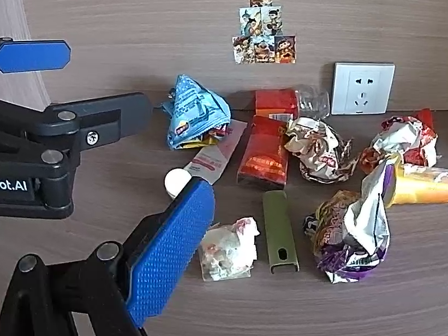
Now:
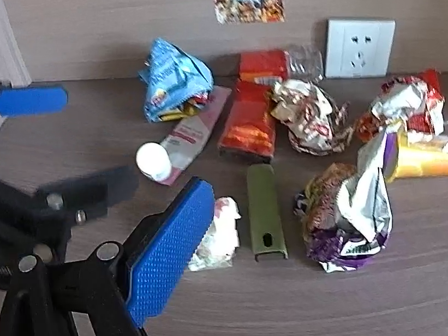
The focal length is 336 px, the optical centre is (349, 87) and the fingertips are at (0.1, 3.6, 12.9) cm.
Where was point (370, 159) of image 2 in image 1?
[372, 186]
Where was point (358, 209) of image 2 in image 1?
[361, 228]
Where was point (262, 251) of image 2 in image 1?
[277, 264]
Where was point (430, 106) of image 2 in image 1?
[424, 142]
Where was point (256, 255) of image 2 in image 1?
[272, 266]
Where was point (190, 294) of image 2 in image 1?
[208, 300]
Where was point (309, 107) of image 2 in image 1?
[319, 142]
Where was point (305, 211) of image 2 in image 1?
[315, 230]
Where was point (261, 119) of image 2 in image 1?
[275, 151]
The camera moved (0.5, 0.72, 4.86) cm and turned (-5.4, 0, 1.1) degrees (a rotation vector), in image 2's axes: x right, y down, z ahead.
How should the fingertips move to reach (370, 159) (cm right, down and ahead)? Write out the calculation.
Match in image 1: (372, 186)
Lens distortion: small
Without the rotation = (372, 186) rotated by (5.4, 0, -1.1) degrees = (373, 152)
Disparity in y = 152 - 159 = -7 px, too small to triangulate
Depth by eye ≈ 22.9 cm
Right of the camera = (x - centre x) × depth / focal length = (370 - 349) × 22.9 / 336 = 1.4 cm
Down from the camera = (y - centre y) × depth / focal length = (159 - 87) × 22.9 / 336 = 4.9 cm
Offset = (right, down, depth) - fingertips = (1.4, 4.9, 22.9) - (0.1, 3.6, 12.9) = (1.3, 1.3, 10.0) cm
Between the fingers? no
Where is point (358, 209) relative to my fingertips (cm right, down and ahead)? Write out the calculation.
Match in image 1: (361, 228)
Lens distortion: too large to triangulate
Depth by eye ≈ 21.7 cm
Right of the camera ≈ 0.6 cm
Down from the camera ≈ 8.3 cm
Offset = (right, down, depth) - fingertips = (0.6, 8.3, 21.7) - (0.1, 3.6, 12.9) = (0.5, 4.7, 8.8) cm
Between the fingers? no
